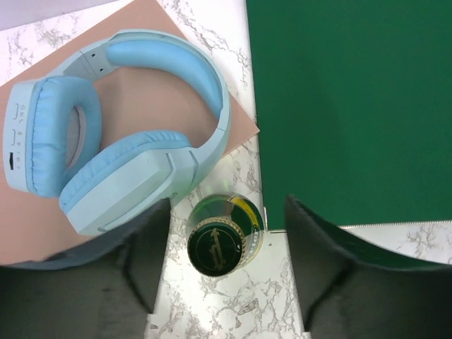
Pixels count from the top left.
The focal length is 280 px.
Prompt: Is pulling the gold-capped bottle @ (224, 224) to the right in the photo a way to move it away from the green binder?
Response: No

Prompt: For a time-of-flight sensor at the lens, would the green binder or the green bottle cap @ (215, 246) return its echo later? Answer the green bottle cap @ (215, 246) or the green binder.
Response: The green binder

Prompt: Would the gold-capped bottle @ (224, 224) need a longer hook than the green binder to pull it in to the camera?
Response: No

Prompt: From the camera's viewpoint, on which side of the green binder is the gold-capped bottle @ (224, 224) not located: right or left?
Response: Right

